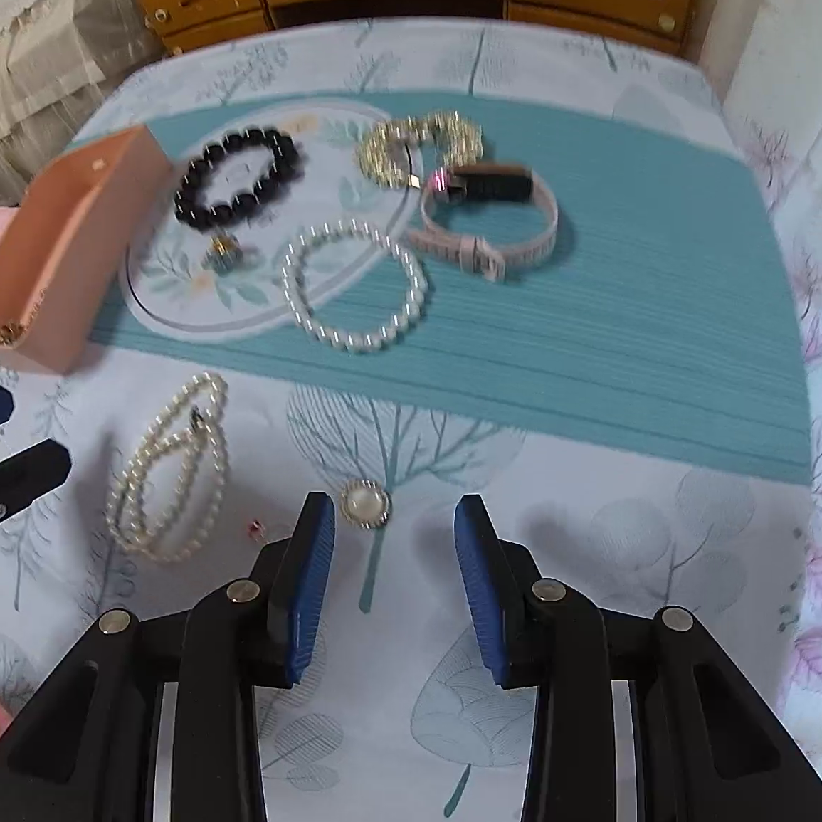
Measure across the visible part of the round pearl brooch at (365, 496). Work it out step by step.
True size ≈ 2.1 cm
Endpoints: (361, 528), (368, 480)
Size in the image = √((368 − 361)² + (528 − 480)²) = 49 px
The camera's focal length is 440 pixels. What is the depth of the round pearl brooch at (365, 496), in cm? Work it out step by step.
Depth = focal length × true size / size in the image = 440 × 2.1 / 49 = 18.9 cm
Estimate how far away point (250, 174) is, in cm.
26.6
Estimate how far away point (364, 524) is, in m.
0.180
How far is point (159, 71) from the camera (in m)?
0.394
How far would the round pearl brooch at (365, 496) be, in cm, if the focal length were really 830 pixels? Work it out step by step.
Depth = focal length × true size / size in the image = 830 × 2.1 / 49 = 35.6 cm
